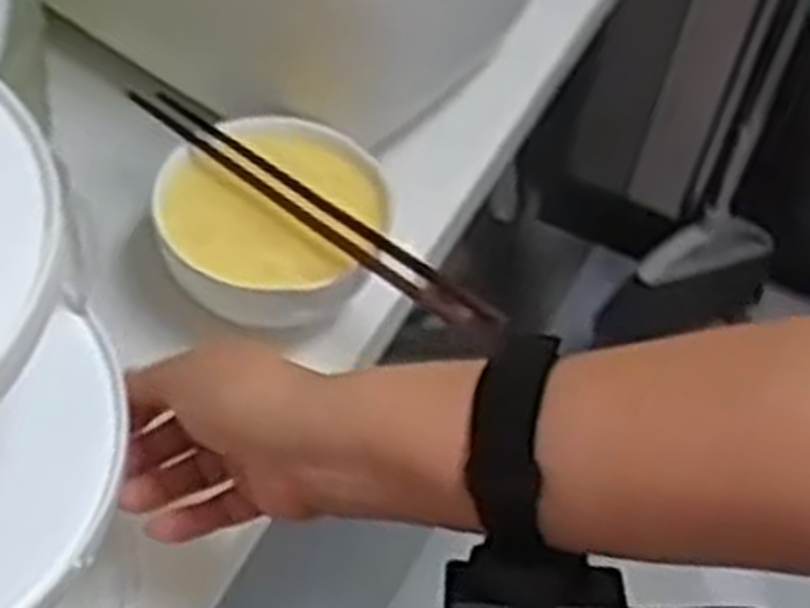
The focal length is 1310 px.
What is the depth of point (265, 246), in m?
0.705
